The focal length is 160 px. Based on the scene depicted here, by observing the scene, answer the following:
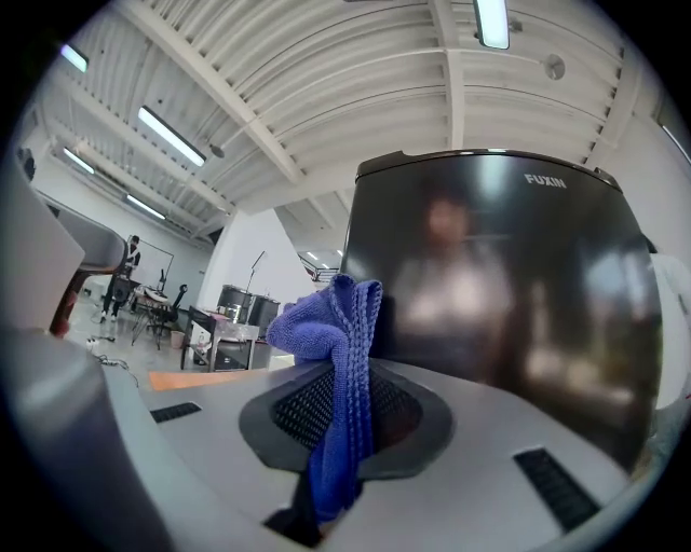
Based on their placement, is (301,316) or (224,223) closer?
(301,316)

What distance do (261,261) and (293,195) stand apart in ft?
4.615

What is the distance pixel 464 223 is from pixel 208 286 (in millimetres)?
3357

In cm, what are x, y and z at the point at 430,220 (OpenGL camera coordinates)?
(6.5, 4.6, -12.2)

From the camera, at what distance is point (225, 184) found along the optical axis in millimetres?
2246

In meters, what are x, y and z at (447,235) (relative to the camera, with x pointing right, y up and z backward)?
(0.074, 0.031, -0.112)

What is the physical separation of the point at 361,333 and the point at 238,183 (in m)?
3.301

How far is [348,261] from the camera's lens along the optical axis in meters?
0.148

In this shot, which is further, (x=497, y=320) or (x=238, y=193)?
(x=238, y=193)

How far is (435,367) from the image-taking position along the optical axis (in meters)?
0.092

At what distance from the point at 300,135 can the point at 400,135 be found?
110.6cm

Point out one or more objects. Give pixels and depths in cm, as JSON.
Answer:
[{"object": "cloth", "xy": [340, 366], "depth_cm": 8.4}, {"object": "fridge", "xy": [485, 292], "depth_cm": 9.0}]

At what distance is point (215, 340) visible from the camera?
1.241 meters

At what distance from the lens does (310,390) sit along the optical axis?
6.9 centimetres

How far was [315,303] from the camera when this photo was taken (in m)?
0.103

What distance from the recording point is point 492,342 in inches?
3.13

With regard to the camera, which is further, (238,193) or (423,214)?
(238,193)

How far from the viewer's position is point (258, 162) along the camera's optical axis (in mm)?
1835
